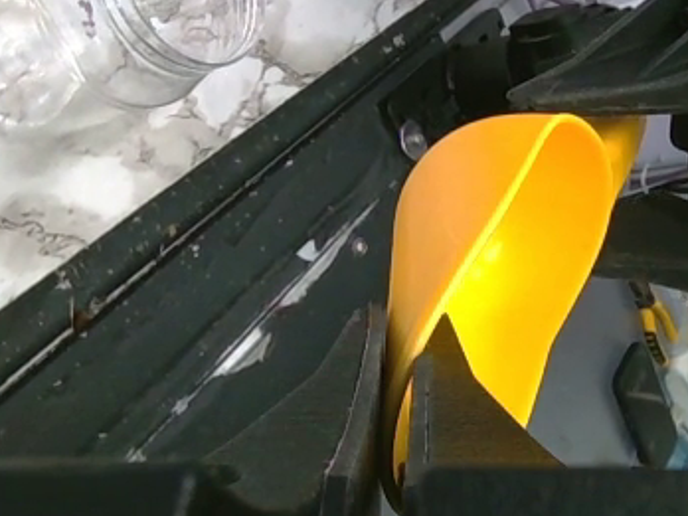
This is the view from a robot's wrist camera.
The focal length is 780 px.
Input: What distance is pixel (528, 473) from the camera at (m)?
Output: Its depth is about 0.033 m.
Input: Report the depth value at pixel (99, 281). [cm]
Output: It's roughly 38.3 cm from the lens.
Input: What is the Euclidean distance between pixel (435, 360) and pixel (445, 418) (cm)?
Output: roughly 2.2 cm
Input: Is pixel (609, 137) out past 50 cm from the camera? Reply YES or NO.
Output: NO
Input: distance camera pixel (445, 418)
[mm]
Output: Estimated at 90 mm.
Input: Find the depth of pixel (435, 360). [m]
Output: Roughly 0.112 m.
